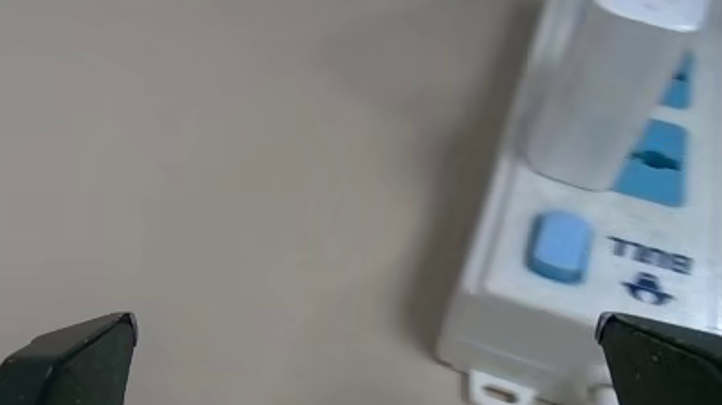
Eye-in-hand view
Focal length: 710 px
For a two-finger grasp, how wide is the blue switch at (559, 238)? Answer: 14 millimetres
